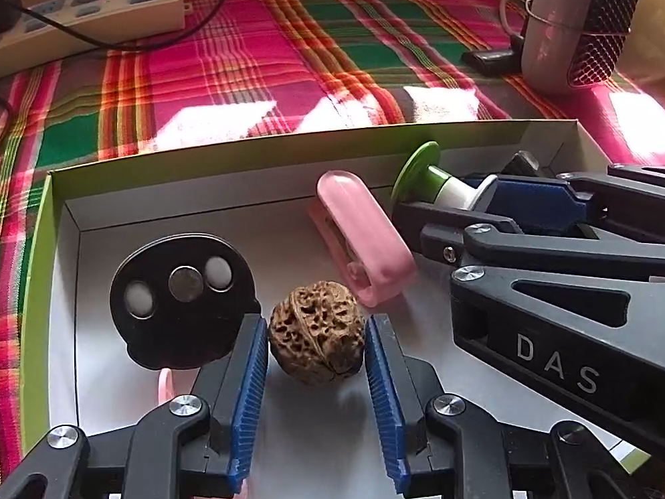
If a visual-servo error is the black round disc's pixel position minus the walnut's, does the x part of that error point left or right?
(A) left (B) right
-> A
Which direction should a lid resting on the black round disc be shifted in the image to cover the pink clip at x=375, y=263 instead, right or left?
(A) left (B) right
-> B
